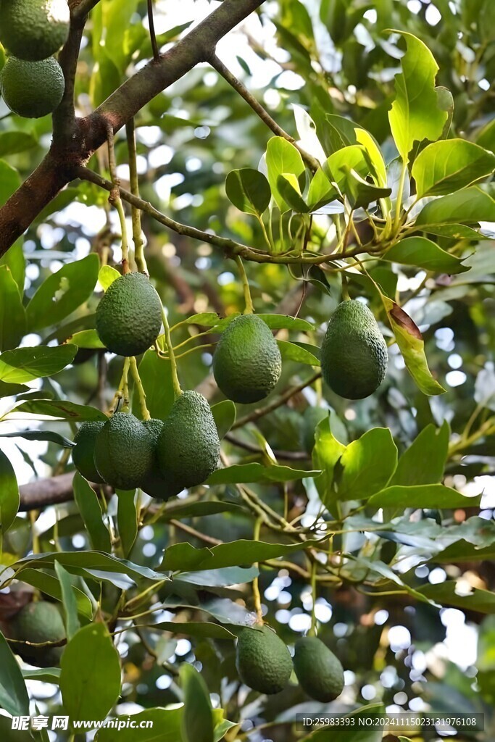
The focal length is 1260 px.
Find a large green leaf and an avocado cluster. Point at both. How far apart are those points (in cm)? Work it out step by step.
Large green leaf: pixel (416, 98), depth ~ 123.7 cm
Avocado cluster: pixel (151, 449), depth ~ 123.3 cm
Difference across the image ~ 43.1 cm
Depth difference = 123.7 - 123.3 = 0.4 cm
Total distance = sqrt(difference across the image**2 + depth difference**2) = sqrt(43.1**2 + 0.4**2) = 43.1 cm
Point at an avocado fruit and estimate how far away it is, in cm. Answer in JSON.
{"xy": [353, 351], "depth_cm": 125.8}
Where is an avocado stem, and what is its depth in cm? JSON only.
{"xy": [172, 356], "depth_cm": 122.8}
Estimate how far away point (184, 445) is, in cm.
120.5
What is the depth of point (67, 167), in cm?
124.1
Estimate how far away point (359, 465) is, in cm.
151.2
